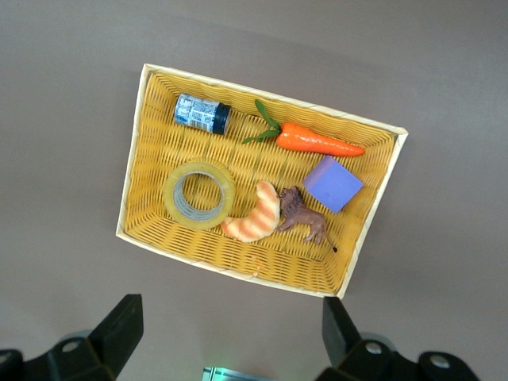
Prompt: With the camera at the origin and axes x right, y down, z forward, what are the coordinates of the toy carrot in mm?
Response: (58, -84, 472)

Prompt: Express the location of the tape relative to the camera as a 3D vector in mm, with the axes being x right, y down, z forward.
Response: (-98, 45, 508)

